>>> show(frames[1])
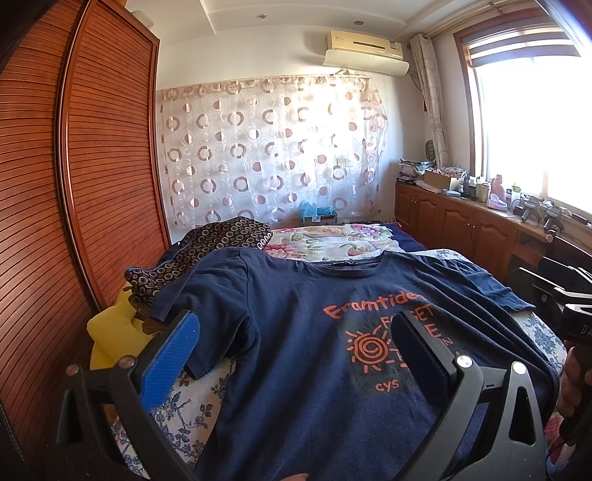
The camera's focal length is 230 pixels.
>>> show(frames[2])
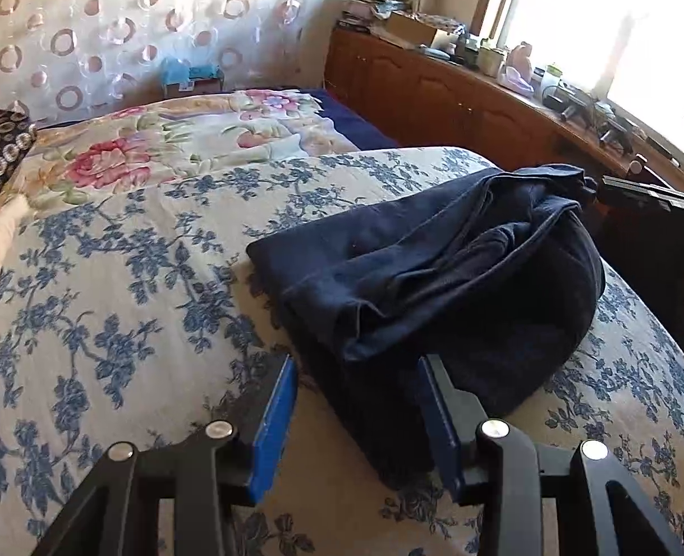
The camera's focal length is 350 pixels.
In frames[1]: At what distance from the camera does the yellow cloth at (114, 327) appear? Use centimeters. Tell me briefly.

About 34.4 centimeters.

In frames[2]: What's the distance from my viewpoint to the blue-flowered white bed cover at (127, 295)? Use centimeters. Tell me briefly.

Maybe 17.7 centimeters.

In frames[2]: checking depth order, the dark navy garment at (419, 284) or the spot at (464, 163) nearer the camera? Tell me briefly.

The dark navy garment at (419, 284).

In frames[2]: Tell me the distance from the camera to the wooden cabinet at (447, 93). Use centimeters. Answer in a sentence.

I'd estimate 130.6 centimeters.

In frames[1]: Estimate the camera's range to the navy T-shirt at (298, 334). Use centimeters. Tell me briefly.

29.7 centimeters or so.

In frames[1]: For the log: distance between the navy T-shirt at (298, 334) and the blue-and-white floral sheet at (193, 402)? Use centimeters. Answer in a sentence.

I get 16.8 centimeters.

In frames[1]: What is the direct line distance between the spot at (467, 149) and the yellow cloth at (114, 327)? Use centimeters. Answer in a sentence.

I'd say 245.8 centimeters.

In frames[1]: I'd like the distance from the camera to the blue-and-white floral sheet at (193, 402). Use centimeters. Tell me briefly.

20.1 centimeters.

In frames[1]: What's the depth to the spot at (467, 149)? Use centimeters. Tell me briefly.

Looks like 150.9 centimeters.

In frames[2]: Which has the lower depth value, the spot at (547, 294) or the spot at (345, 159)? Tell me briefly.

Closer: the spot at (547, 294)

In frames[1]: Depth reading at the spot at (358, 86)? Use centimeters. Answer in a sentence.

That's 183.3 centimeters.

